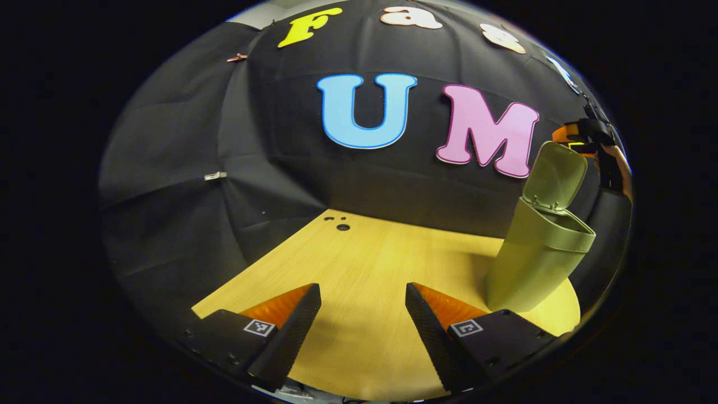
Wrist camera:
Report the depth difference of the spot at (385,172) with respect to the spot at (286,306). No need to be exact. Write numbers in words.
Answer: Twenty inches
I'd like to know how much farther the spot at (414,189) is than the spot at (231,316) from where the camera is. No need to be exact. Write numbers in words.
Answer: Twenty-two inches
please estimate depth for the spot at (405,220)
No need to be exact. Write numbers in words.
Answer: Twenty-eight inches
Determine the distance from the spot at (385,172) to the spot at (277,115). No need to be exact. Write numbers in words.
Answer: Twenty inches
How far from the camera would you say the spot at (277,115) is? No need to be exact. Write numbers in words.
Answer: Twenty-three inches
